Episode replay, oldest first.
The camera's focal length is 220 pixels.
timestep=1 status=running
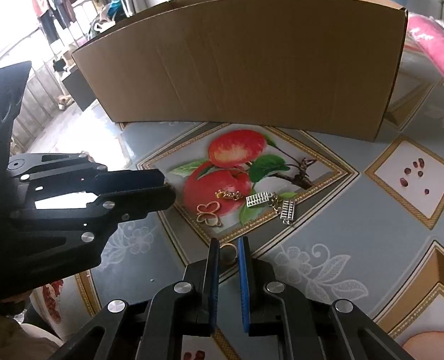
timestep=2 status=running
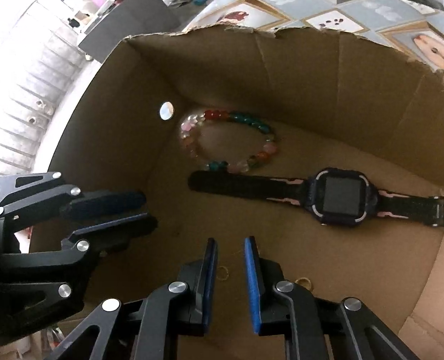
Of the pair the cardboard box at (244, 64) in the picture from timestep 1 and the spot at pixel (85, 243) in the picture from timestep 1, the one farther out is the cardboard box at (244, 64) in the picture from timestep 1.
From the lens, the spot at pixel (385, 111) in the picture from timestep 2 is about 103 millimeters away.
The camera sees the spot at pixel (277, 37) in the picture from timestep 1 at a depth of 114 millimeters.
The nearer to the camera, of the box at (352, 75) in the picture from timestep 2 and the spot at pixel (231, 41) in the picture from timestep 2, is the box at (352, 75) in the picture from timestep 2.
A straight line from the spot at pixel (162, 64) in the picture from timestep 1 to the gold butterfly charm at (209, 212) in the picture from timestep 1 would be 127 millimeters long.
